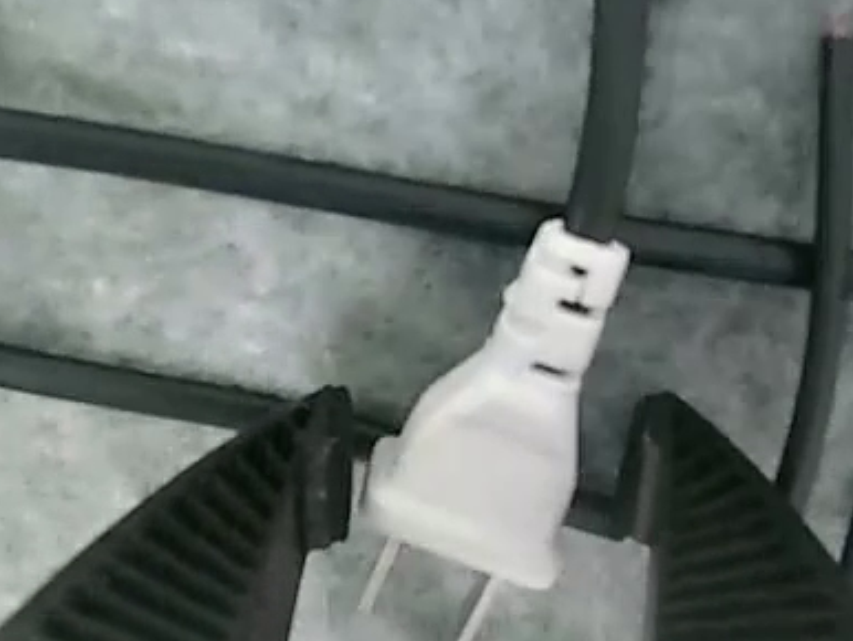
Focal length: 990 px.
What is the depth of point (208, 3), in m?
0.100
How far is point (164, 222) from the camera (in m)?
0.108
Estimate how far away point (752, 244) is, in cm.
10.7
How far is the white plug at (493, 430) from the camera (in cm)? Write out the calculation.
Real size ≈ 1.8 cm
Edges: (411, 412), (577, 450)
Size in pixels = √((577 - 411)² + (450 - 412)²) = 170 px
Distance from the camera = focal length · real size / size in pixels = 990 · 1.8 / 170 = 10.5 cm
